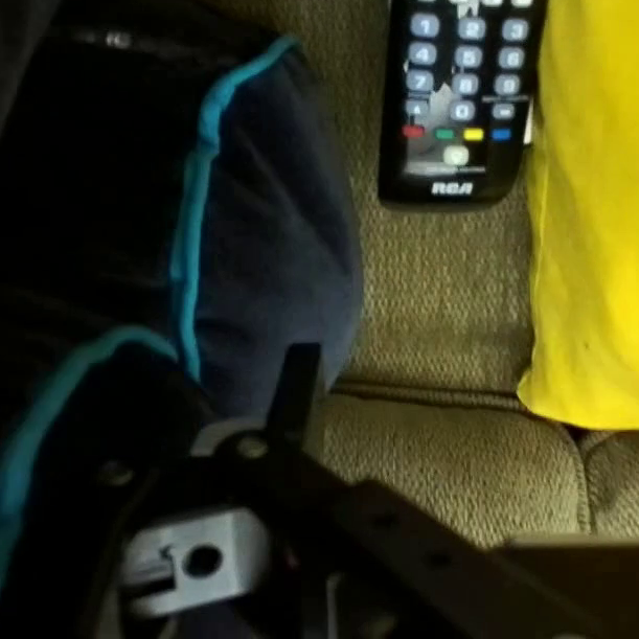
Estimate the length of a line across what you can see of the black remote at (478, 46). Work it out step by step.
True size ≈ 4.6 cm
Opposite edges: (390, 40), (538, 51)
Apparent size = √((538 − 390)² + (51 − 40)²) = 148 px
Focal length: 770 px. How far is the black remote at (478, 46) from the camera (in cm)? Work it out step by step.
Distance = focal length × true size ÷ apparent size = 770 × 4.6 ÷ 148 = 23.9 cm
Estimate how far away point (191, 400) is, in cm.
17.8
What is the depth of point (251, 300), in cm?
20.5
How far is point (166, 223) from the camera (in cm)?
19.1
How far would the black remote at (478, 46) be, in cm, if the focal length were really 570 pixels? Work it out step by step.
Distance = focal length × true size ÷ apparent size = 570 × 4.6 ÷ 148 = 17.7 cm
